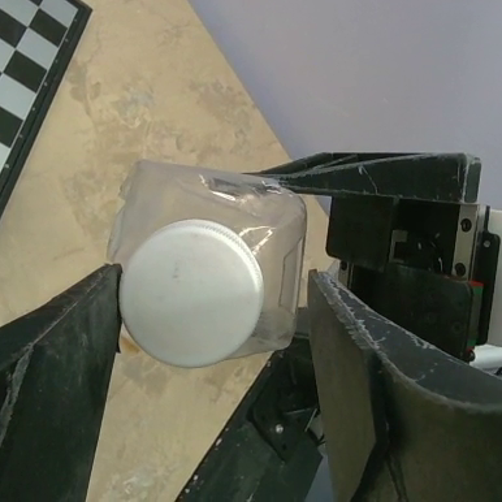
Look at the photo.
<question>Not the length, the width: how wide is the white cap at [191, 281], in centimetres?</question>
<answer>Around 3.8 cm, I'd say.</answer>
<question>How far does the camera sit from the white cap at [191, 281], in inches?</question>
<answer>Depth: 5.3 in.</answer>
